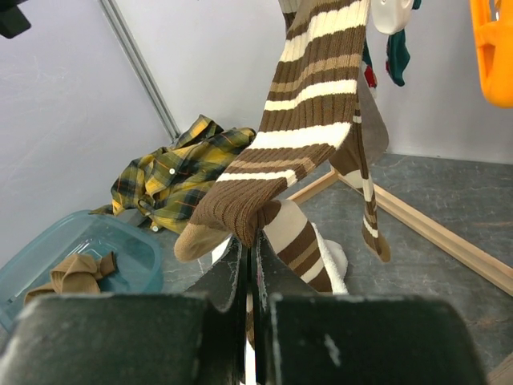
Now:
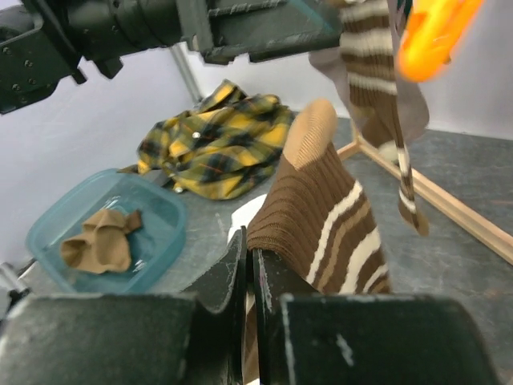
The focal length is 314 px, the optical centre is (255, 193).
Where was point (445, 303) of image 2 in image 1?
on the gripper
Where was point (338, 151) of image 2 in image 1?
[317, 181]
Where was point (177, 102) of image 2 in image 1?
[154, 138]
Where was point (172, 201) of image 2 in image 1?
[148, 241]
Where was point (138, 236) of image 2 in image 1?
[112, 281]
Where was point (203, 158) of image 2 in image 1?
[180, 195]
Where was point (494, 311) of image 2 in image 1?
[491, 341]
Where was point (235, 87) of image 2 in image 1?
[210, 122]
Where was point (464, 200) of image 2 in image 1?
[446, 224]
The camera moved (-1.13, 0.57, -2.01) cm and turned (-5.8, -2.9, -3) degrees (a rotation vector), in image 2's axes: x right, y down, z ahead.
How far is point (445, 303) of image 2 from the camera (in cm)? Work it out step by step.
Same point in image 1: it moves with the camera, so can't triangulate
Depth by eye ≈ 3.4 cm
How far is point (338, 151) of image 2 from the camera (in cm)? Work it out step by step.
Same point in image 1: (317, 181)
Lens distortion: small
Corrected for the turn = (317, 181) rotated by (5.8, 2.9, 3) degrees = (336, 152)
Shift in x = 336 - 338 = -2 px, too small to triangulate
Depth by eye ≈ 66.4 cm
